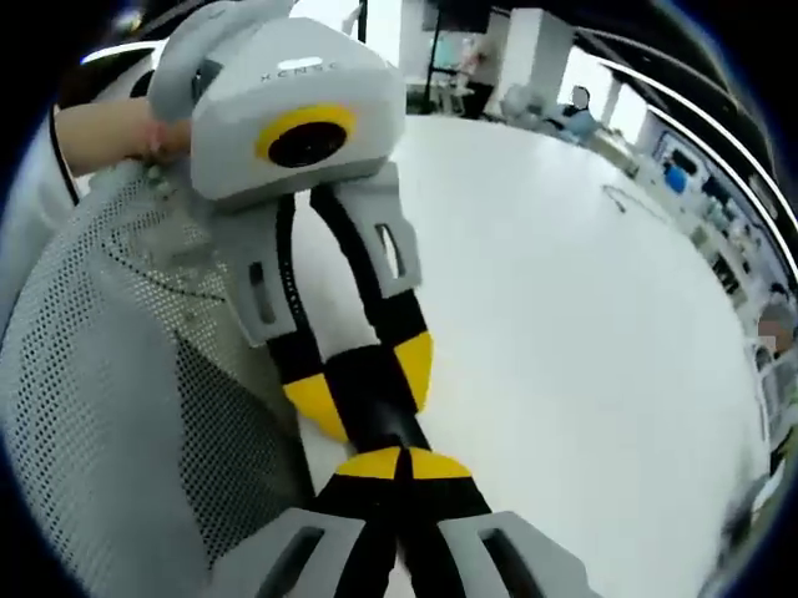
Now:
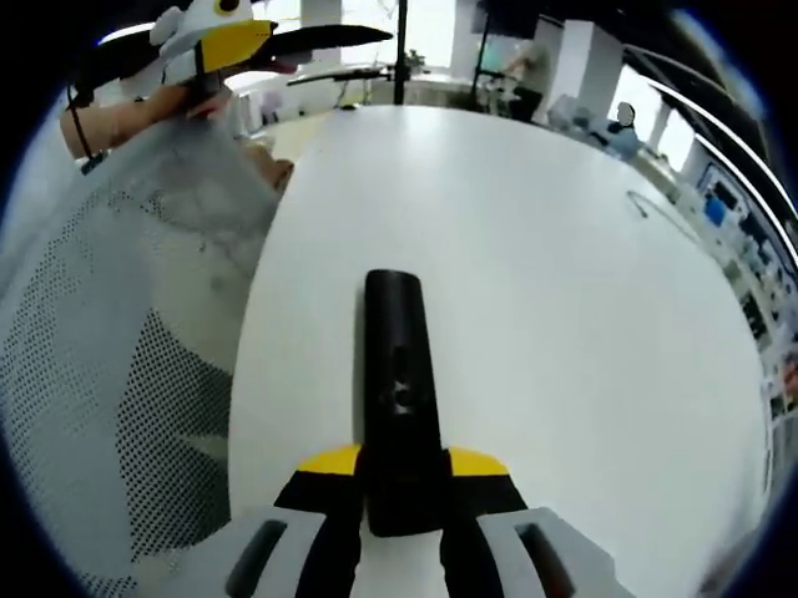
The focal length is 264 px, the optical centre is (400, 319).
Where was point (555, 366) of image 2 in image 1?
[588, 389]
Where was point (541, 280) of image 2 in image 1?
[563, 309]
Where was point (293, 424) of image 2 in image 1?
hidden
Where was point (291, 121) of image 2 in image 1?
hidden
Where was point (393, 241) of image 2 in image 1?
[427, 289]
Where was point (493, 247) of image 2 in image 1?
[517, 282]
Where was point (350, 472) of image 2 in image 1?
on the gripper
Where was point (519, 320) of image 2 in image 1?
[555, 355]
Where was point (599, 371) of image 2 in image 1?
[618, 383]
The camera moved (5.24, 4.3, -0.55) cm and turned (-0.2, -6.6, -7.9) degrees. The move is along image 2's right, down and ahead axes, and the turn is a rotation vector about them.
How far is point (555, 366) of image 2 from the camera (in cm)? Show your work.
Same point in image 1: (588, 389)
Lens distortion: too large to triangulate
Depth by eye ≈ 14.9 cm
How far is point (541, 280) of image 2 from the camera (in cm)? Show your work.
Same point in image 1: (563, 309)
Lens distortion: too large to triangulate
Depth by eye ≈ 18.9 cm
